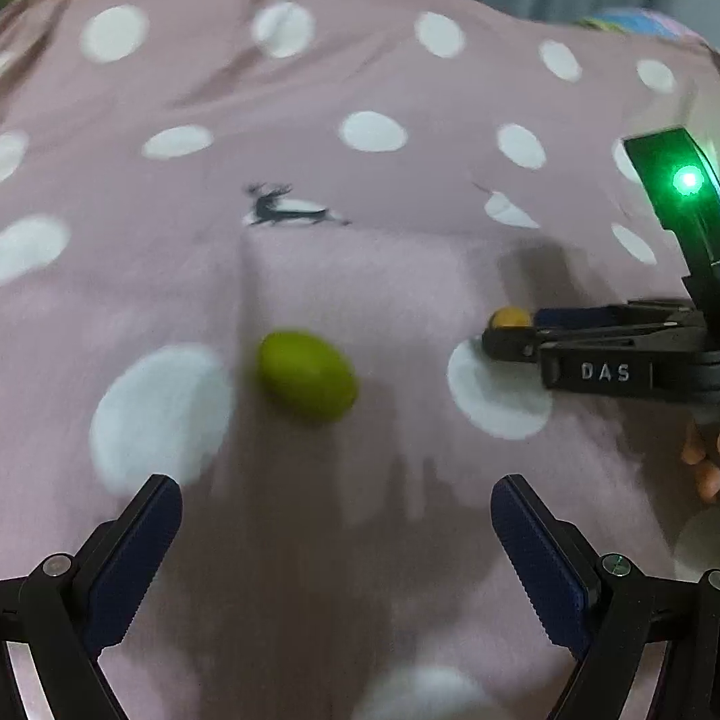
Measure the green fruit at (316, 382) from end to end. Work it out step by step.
Actual span ≈ 4.9 cm
Edges: (263, 339), (348, 409)
Apparent span = √((348 - 263)² + (409 - 339)²) = 110 px
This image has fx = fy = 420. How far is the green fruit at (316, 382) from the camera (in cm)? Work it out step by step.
Depth = focal length · actual span / apparent span = 420 · 4.9 / 110 = 18.7 cm
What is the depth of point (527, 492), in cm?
9.8
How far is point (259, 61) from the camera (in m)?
0.36
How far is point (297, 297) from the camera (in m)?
0.23
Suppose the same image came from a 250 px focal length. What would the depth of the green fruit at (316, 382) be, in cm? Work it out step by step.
Depth = focal length · actual span / apparent span = 250 · 4.9 / 110 = 11.1 cm
